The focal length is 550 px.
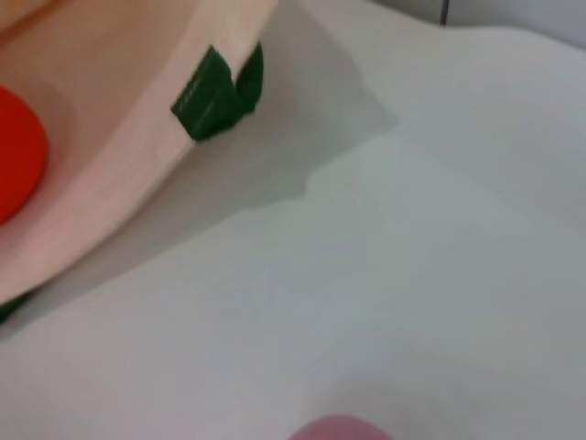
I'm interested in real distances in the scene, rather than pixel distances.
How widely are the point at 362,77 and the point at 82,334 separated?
215mm

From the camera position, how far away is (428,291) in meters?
0.27

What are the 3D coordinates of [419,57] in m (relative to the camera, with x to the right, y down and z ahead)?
(0.074, -0.101, 0.344)

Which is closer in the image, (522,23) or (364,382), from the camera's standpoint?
(364,382)

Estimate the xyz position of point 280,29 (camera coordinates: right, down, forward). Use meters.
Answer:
(-0.012, -0.127, 0.370)

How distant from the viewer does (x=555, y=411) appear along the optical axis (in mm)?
237

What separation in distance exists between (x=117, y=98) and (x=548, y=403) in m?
0.28

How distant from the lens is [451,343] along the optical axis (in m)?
0.26

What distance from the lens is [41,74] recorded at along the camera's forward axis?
359 mm

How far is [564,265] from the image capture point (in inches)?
10.52

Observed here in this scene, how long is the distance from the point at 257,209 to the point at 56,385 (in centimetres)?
13.2

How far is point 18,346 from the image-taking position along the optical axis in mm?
283

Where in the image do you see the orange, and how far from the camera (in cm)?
[16, 151], 28.7 cm

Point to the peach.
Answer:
(339, 429)

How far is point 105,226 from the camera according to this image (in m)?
0.27

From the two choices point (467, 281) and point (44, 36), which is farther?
point (44, 36)

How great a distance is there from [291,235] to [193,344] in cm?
7.4

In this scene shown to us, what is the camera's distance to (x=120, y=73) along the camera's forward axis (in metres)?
0.34
